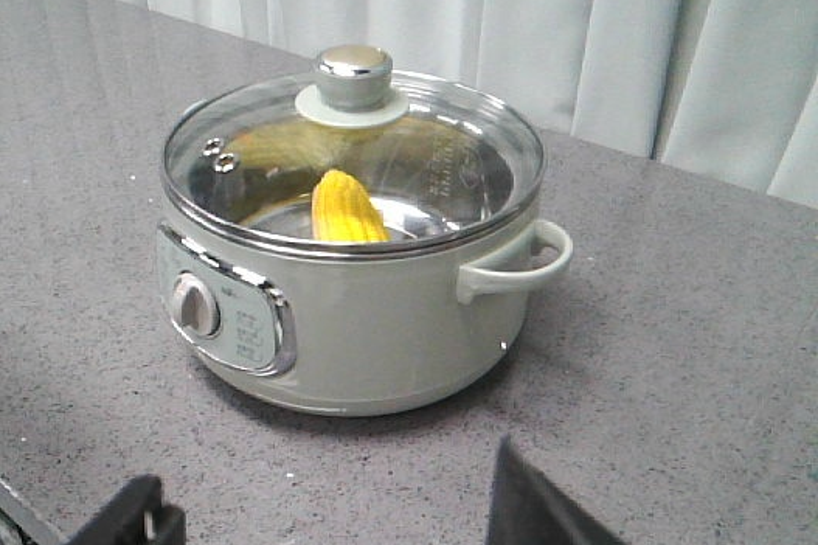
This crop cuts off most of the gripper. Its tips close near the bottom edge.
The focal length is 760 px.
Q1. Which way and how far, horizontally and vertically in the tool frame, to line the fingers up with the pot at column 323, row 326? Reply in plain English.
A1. Aligning the claw with the pot at column 323, row 326 in gripper coordinates takes 0.1 cm to the left and 8.0 cm down.

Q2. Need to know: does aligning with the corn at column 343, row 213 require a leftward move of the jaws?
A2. nope

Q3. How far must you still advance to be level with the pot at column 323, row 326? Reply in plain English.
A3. The pot: 28.8 cm.

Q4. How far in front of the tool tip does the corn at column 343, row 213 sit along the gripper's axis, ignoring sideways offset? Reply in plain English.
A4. 40.1 cm.

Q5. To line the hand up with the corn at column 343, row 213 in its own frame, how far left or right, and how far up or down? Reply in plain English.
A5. It's 1.2 cm to the right and 4.3 cm down in the gripper's frame.

